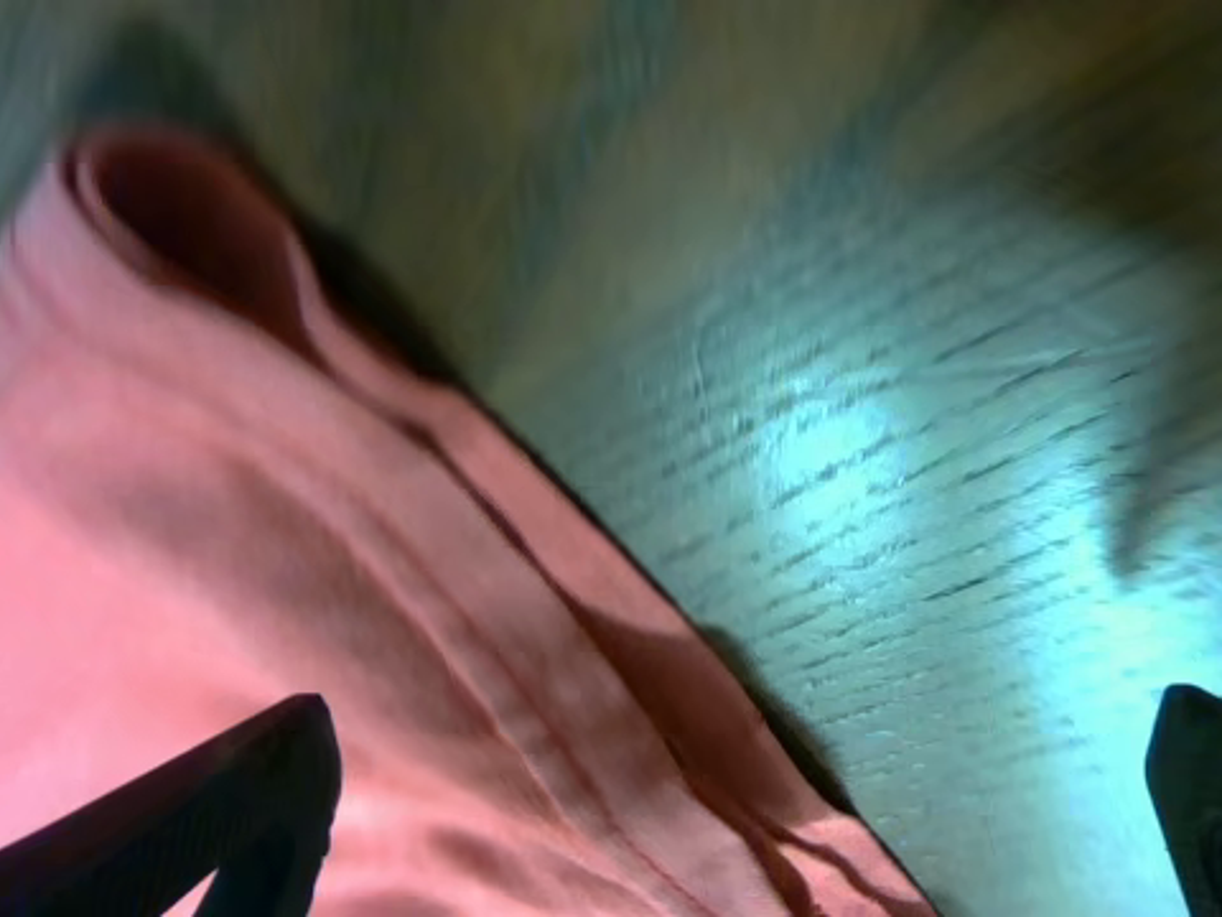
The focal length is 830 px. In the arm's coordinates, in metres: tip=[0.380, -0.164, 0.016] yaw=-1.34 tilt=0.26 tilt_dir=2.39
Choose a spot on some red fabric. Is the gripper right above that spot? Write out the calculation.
Red fabric: at (243, 523)
Where the gripper would land: (775, 605)
Gap right in the picture ≈ -0.085 m
Gap up in the picture ≈ 0.001 m
Picture right, in the arm's axes = (cos(yaw), sin(yaw)) = (cos(-1.34), sin(-1.34)) = (0.229, -0.973)
Picture up, in the arm's axes = (-sin(yaw), cos(yaw)) = (0.973, 0.229)
Move = gap right × picture right + gap up × picture up = -0.085 × (0.229, -0.973) + 0.001 × (0.973, 0.229) = (-0.018, 0.083) m
Goal = tip + move = (0.380, -0.164) + (-0.018, 0.083) = (0.362, -0.081) m
Length of the move = √((-0.018)² + 0.083²) = 0.085 m
Lined up (within 0.02 m)? 0.085 ≥ 0.02, so no
